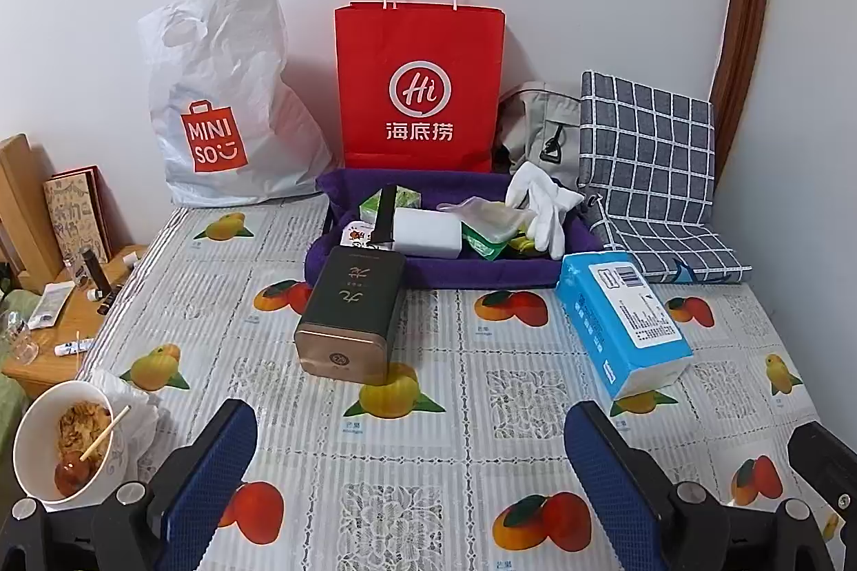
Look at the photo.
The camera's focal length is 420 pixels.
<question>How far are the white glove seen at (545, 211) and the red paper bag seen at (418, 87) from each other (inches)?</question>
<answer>9.7 inches</answer>
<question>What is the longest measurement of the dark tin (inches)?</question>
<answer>5.2 inches</answer>
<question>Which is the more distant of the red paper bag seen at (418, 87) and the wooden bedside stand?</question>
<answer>the wooden bedside stand</answer>
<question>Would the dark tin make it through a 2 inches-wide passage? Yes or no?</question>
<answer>no</answer>
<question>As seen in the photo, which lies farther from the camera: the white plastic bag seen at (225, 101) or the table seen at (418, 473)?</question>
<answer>the white plastic bag</answer>
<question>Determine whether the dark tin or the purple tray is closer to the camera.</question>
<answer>the dark tin</answer>
